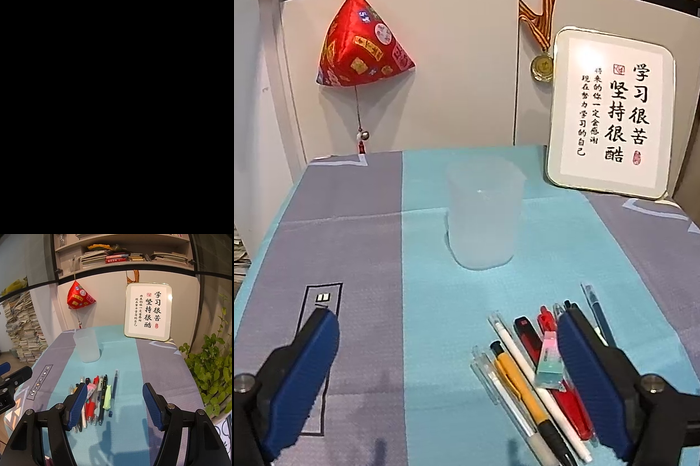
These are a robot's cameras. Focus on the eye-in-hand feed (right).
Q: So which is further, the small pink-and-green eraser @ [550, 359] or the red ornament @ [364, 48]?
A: red ornament
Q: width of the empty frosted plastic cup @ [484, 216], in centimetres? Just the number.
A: 7.2
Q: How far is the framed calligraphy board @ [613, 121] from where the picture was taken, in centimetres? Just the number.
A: 44.3
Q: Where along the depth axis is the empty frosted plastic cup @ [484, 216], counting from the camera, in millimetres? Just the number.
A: 313
